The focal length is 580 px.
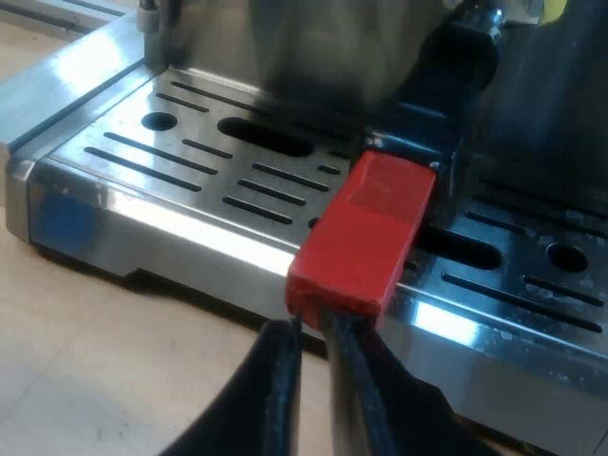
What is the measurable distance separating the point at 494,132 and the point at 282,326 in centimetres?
24.0

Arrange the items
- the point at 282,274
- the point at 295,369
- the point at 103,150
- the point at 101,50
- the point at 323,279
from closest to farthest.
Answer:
the point at 295,369 < the point at 323,279 < the point at 282,274 < the point at 103,150 < the point at 101,50

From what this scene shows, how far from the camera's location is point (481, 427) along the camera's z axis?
10.18 inches

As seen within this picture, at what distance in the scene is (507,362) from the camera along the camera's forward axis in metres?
0.230

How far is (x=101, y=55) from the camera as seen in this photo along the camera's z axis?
38.8 centimetres

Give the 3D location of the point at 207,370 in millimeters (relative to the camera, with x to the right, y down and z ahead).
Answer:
(-49, 63, 275)

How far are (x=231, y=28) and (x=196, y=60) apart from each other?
3.4 cm

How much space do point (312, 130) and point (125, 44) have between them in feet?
0.535

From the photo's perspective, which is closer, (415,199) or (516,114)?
(415,199)

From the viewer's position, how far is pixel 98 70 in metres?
0.372

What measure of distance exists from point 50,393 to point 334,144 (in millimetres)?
188

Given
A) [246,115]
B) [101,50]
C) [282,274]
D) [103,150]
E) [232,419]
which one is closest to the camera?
[232,419]

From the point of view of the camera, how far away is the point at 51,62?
0.376 metres

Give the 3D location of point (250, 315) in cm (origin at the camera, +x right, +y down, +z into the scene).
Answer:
(-3.2, 4.0, 30.1)

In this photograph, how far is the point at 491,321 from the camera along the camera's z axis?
24.0cm

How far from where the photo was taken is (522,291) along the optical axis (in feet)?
0.830

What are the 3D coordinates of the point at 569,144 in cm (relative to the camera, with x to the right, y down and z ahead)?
(13.2, -4.8, 30.1)

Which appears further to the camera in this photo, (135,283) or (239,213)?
(135,283)

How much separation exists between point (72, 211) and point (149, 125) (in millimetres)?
72

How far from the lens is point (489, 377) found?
0.236m

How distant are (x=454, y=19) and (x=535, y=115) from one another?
0.112 metres

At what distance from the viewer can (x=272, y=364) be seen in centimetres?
9.3

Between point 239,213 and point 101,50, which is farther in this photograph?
point 101,50
